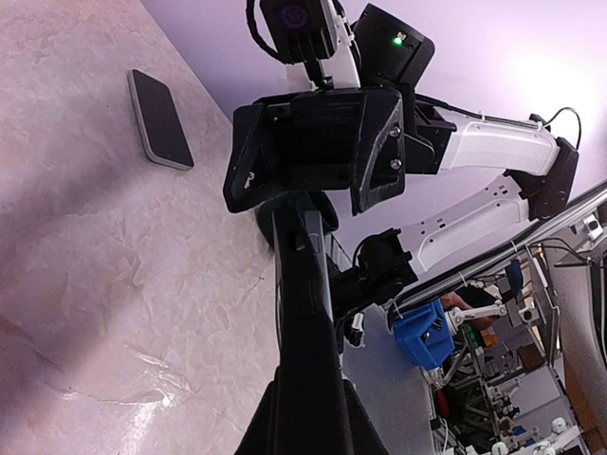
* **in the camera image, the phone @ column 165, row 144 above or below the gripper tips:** above
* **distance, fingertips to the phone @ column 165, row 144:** 323 millimetres
